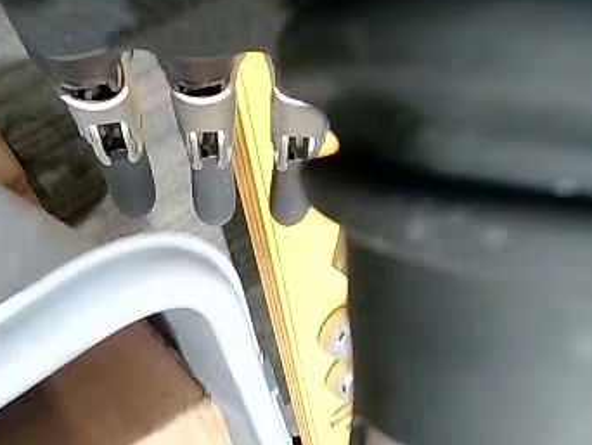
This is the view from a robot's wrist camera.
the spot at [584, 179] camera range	5.2 cm
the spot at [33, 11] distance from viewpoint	8.4 cm
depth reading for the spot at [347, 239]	6.6 cm
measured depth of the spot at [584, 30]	4.9 cm
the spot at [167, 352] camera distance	23.5 cm
